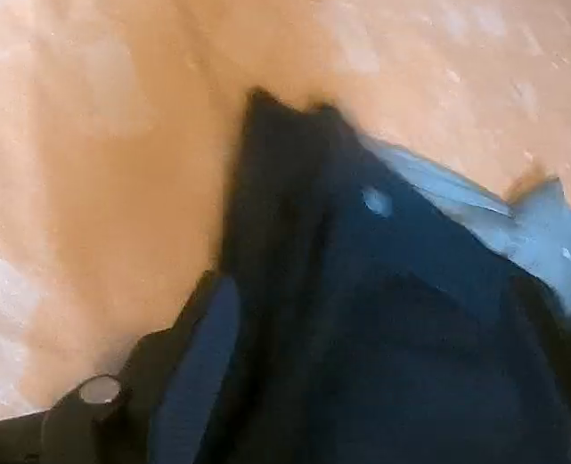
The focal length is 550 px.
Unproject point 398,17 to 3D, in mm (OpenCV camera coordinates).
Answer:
(66, -127, 305)

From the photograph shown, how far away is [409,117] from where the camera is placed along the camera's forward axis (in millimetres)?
282

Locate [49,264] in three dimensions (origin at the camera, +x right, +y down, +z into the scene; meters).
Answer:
(-0.068, 0.011, 0.149)

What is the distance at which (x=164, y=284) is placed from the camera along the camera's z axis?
0.173m

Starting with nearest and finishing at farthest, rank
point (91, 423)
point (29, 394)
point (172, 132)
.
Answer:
point (91, 423)
point (29, 394)
point (172, 132)

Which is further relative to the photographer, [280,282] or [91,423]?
[280,282]

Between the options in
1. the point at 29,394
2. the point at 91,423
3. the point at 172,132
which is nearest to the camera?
the point at 91,423

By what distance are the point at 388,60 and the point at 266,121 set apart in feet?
0.353

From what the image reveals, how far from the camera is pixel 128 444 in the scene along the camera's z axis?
0.250 ft

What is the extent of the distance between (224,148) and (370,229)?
0.069 m

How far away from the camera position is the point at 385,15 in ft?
0.966

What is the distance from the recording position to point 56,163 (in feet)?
0.517

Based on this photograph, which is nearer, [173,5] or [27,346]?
[27,346]

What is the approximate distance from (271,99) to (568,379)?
17.0cm

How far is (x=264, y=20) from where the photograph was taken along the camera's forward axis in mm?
232

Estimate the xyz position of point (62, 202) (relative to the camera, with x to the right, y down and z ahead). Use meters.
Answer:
(-0.067, -0.007, 0.156)

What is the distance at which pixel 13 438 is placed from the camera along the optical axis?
0.078 metres

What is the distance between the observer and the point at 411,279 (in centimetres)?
23.8

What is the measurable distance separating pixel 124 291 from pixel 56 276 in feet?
0.074

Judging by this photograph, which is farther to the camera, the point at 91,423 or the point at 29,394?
the point at 29,394

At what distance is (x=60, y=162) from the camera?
6.23 inches

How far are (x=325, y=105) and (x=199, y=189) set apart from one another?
7.9 cm

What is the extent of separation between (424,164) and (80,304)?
0.632ft
